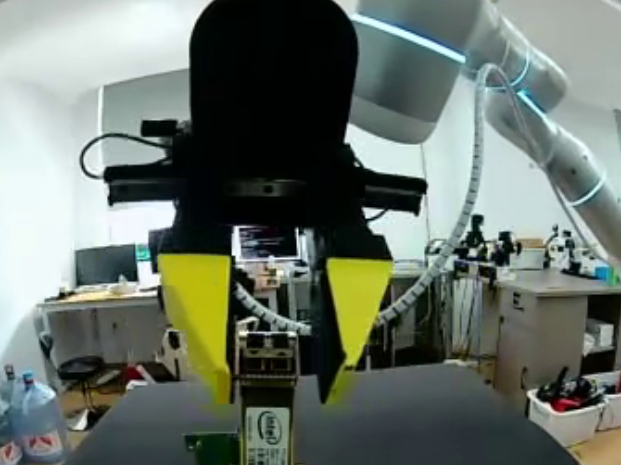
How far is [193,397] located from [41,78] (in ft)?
10.346

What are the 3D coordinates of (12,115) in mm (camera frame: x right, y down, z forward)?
(-2080, -1009, 2156)

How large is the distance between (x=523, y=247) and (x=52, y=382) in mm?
3680

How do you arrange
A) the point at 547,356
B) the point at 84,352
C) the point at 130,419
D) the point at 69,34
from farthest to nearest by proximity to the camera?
the point at 84,352 > the point at 69,34 > the point at 547,356 > the point at 130,419

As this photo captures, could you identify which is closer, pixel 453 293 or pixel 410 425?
pixel 410 425

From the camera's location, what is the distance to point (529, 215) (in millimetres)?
3060

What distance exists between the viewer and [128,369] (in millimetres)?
2185

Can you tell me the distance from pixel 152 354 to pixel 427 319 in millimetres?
2198

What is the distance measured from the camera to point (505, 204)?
3063mm

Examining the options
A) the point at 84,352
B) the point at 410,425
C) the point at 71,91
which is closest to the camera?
the point at 410,425

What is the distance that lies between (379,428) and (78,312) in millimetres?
3001

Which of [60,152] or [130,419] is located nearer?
[130,419]

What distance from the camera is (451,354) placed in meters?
2.648

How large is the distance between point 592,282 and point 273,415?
265.0cm

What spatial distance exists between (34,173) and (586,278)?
13.250 feet

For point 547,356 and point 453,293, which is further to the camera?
point 453,293

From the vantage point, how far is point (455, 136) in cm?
310.4

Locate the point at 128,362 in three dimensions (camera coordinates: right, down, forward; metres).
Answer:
(-1.514, 1.037, 2.862)

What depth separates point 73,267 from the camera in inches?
112.86

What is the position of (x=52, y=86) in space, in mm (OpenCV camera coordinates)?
(-2109, -1415, 2680)

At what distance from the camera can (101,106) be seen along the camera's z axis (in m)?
3.049

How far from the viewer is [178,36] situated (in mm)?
2798

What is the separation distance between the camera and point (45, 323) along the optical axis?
230.9 cm
